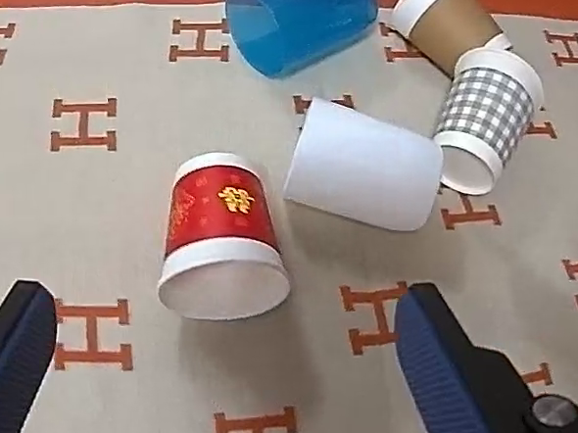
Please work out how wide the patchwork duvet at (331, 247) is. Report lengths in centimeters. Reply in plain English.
The camera can't see the patchwork duvet from here.
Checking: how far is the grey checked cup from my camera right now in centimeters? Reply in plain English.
Maybe 38.0 cm.
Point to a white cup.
(362, 169)
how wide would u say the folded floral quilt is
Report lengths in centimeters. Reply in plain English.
I don't see the folded floral quilt anywhere in the frame.
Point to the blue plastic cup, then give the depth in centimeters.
(302, 16), 43.0 cm
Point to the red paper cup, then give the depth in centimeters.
(220, 241), 30.8 cm
